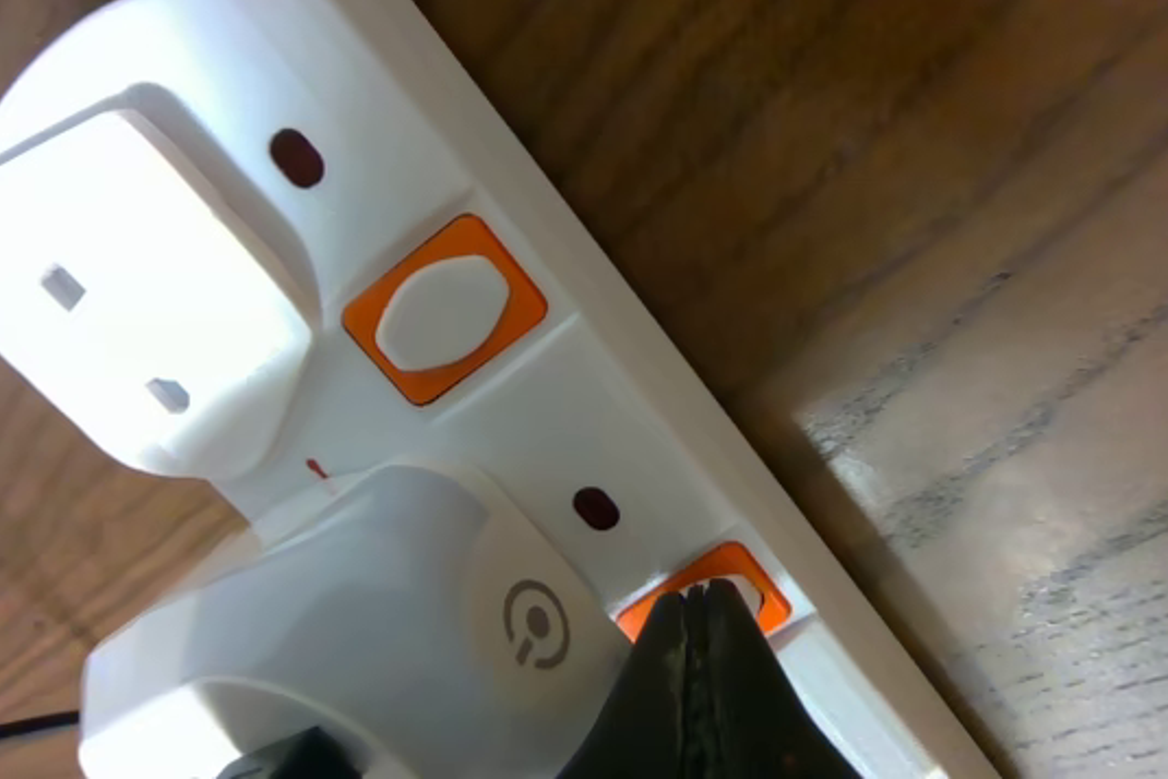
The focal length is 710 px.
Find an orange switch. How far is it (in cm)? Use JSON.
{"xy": [457, 302], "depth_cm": 8.5}
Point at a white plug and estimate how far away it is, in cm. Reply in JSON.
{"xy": [136, 310], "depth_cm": 8.8}
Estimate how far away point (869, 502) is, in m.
0.111
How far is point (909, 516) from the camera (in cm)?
11.0
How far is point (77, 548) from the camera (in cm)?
16.6
